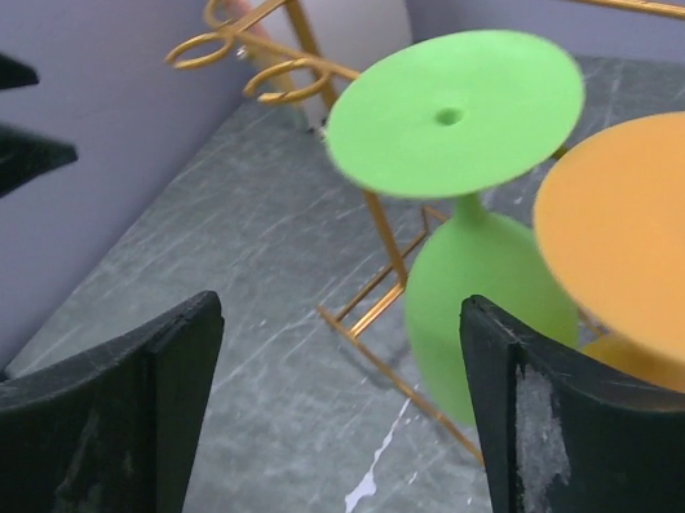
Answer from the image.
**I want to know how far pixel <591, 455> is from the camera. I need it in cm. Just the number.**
7.0

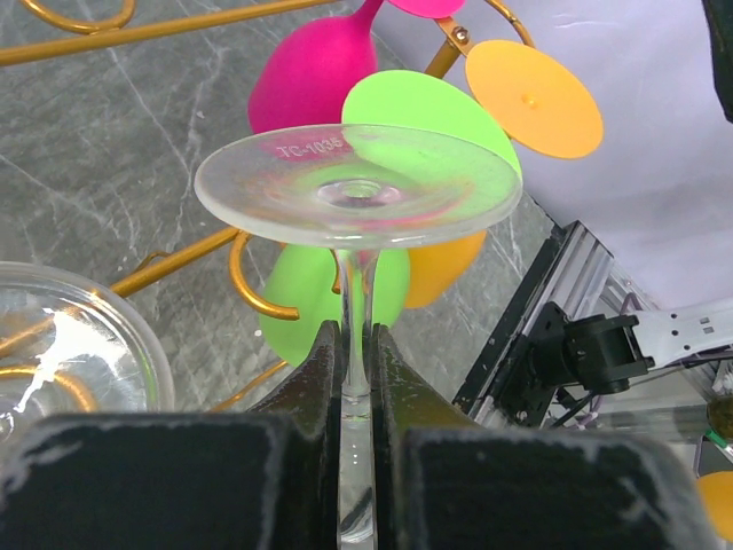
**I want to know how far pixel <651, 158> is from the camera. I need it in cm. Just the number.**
64.0

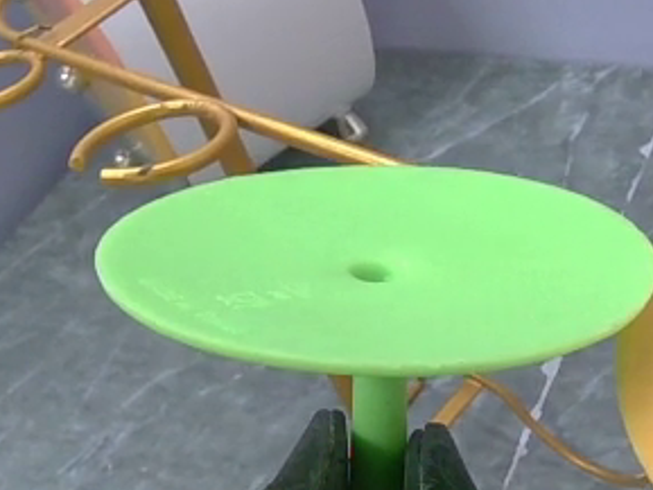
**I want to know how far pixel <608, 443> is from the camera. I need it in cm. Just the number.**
47.5

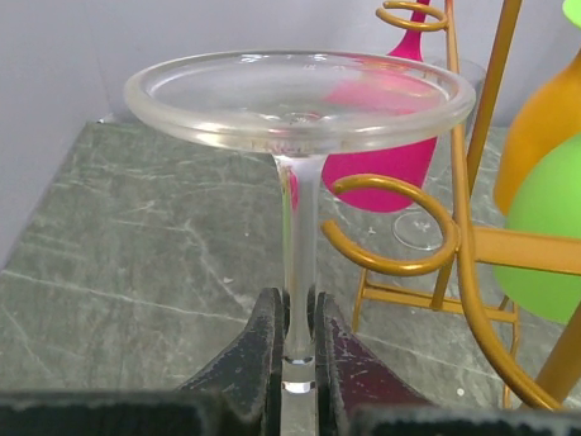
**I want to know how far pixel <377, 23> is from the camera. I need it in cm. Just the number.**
75.3

